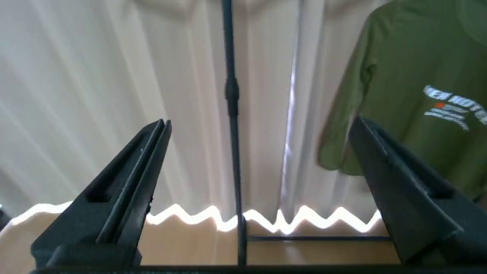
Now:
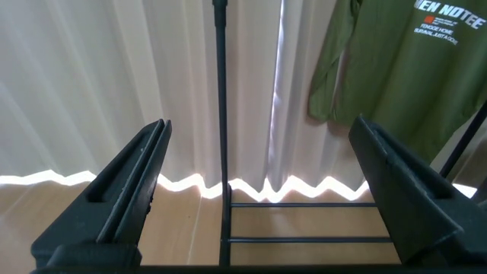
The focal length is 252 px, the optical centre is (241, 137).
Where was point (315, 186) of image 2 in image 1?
[327, 217]
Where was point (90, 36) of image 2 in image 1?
[108, 100]
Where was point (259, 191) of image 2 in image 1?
[272, 223]
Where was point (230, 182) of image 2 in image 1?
[244, 214]
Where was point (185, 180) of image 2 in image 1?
[201, 214]
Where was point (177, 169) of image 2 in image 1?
[194, 204]
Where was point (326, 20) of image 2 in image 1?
[337, 82]
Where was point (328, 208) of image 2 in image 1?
[339, 240]
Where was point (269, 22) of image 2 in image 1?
[280, 87]
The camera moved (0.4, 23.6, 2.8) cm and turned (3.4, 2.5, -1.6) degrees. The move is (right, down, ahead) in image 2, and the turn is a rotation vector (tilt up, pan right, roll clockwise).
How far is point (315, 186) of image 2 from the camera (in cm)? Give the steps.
Same point in image 1: (327, 217)
Lens distortion: small
With the camera's turn undone = (327, 217) rotated by (-3.4, -2.5, 1.6) degrees = (314, 235)
Parallax in y = 235 - 186 = 49 px
Pixels from centre = 235 - 137 = 98 px
Depth = (focal length * move down - pixels from centre * move ahead) / parallax = (252 * 23.6 - 98 * 2.8) / 49 = (5947.2 - 274.4) / 49 = 5672.8 / 49 = 115.8 cm
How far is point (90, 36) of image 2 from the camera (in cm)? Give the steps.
Same point in image 1: (108, 100)
Lens distortion: small
With the camera's turn undone = (108, 100) rotated by (-3.4, -2.5, 1.6) degrees = (96, 111)
Parallax in y = 111 - 36 = 75 px
Pixels from centre = 111 - 137 = -26 px
Depth = (focal length * move down - pixels from centre * move ahead) / parallax = (252 * 23.6 - (-26) * 2.8) / 75 = (5947.2 - (-72.8)) / 75 = 6020 / 75 = 80.3 cm
